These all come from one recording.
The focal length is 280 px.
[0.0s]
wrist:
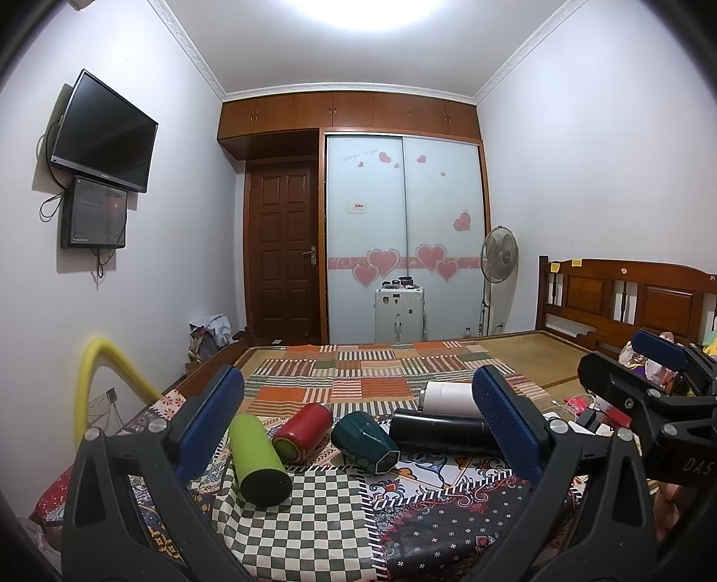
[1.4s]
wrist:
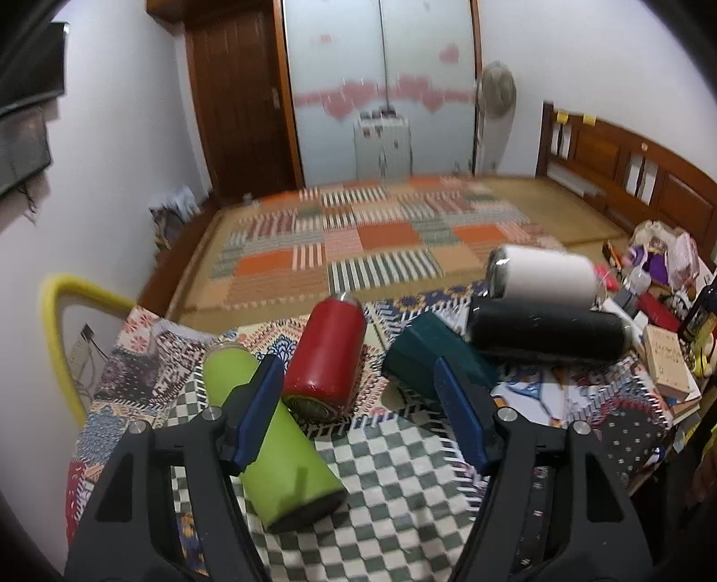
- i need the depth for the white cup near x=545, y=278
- 0.8 ft.
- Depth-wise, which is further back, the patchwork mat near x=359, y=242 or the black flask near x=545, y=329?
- The patchwork mat.
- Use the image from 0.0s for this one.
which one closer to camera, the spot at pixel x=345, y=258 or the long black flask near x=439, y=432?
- The long black flask near x=439, y=432.
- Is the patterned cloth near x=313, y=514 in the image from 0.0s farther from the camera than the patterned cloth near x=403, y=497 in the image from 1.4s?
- Yes.
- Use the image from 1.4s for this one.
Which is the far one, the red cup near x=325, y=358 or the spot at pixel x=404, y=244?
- The spot at pixel x=404, y=244.
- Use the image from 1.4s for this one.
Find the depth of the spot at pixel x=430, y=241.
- 2.6 ft.
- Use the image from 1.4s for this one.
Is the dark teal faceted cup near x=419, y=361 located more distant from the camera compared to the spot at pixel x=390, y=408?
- No.
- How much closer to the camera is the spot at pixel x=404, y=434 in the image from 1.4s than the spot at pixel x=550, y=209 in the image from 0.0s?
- 4.1 ft.
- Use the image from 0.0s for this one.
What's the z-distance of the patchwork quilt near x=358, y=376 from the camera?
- 3.6 ft.
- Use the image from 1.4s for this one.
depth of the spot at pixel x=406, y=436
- 0.7 ft.
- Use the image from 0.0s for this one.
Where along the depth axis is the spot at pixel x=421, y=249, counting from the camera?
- 7.6 ft.
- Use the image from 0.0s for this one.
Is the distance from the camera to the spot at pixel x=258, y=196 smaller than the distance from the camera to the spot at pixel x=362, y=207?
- No.
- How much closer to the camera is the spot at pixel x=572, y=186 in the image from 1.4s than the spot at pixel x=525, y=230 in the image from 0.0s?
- 2.1 ft.
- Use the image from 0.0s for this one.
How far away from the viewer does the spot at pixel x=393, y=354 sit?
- 4.5 ft.
